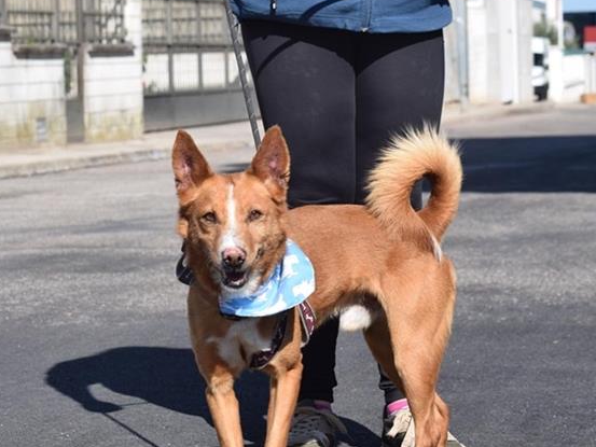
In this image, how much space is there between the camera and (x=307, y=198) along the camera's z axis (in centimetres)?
451

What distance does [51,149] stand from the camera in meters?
25.7

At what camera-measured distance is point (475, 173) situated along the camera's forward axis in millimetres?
17941

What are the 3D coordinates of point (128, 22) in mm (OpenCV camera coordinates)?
(-3472, -4134, 30739)

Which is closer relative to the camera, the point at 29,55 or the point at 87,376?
the point at 87,376

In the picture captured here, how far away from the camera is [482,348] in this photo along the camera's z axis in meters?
6.40

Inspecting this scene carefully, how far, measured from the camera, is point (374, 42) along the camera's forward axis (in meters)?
4.47

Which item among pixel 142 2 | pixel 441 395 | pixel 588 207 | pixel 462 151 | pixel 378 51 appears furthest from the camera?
pixel 142 2

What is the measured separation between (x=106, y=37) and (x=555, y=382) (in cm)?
2486

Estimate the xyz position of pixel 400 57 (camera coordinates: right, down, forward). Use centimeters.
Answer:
(31, -50, 449)

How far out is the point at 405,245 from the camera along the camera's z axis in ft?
13.6

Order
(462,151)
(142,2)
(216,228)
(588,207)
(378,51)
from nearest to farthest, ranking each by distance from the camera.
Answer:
(216,228), (378,51), (588,207), (462,151), (142,2)

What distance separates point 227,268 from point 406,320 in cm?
67

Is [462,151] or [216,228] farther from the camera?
[462,151]

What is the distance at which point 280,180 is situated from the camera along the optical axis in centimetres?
390

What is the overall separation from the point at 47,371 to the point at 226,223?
2561 mm

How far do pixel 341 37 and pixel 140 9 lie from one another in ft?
89.3

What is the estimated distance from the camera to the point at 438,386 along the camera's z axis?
5.57 metres

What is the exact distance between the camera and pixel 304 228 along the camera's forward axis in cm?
413

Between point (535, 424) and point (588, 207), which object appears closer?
point (535, 424)

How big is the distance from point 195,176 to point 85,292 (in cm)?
452

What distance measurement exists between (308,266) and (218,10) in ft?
112

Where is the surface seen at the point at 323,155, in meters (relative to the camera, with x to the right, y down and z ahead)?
(0.08, -0.20, 4.49)
